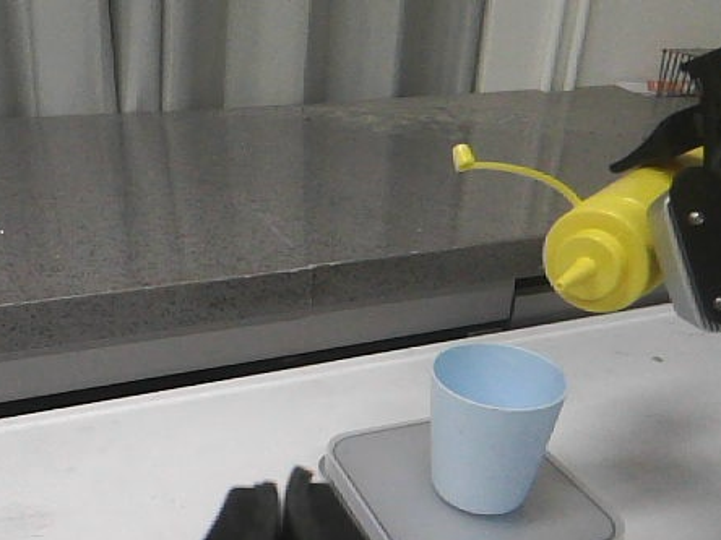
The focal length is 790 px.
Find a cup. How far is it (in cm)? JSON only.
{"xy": [496, 393], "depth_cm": 48.9}
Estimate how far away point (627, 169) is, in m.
0.49
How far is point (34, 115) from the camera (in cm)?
112.4
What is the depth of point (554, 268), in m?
0.44
